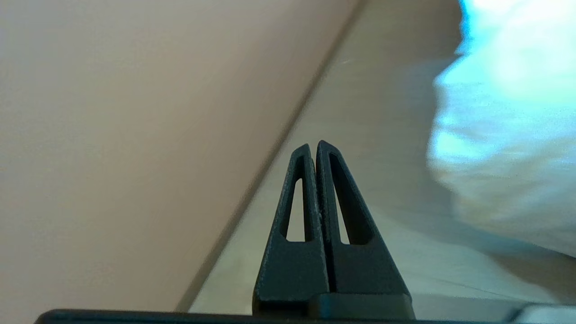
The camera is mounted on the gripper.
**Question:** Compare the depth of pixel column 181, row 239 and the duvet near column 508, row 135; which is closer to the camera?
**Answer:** the duvet near column 508, row 135

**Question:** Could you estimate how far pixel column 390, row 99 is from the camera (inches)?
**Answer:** 50.5 in

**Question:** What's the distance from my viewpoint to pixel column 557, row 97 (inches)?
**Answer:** 15.7 in

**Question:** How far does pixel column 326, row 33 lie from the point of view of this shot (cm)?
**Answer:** 165.3 cm

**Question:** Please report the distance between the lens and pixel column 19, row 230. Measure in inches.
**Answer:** 17.4 in

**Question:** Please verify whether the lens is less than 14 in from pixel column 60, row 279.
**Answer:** no

